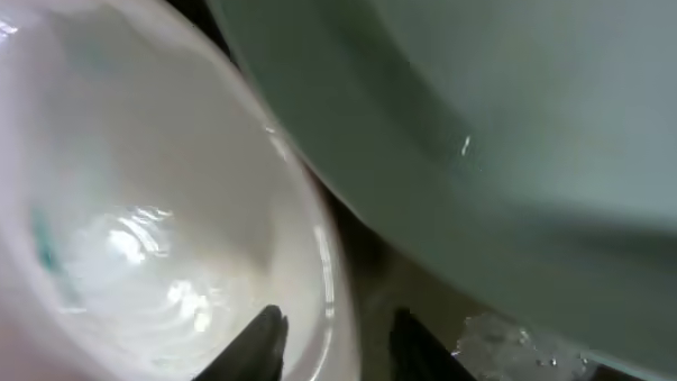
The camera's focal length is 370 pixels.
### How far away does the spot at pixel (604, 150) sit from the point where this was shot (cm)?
~8.4 centimetres

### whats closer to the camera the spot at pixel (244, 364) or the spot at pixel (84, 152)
The spot at pixel (244, 364)

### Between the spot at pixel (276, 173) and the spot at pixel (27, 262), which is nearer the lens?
The spot at pixel (276, 173)

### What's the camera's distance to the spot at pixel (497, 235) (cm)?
~9.4 centimetres

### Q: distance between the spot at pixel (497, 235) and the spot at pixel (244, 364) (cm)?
~6.8 centimetres

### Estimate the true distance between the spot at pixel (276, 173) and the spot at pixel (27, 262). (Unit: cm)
~11.1 centimetres

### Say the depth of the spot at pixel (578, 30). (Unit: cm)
~7.8 centimetres

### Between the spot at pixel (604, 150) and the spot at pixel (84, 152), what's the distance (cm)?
~15.5 centimetres

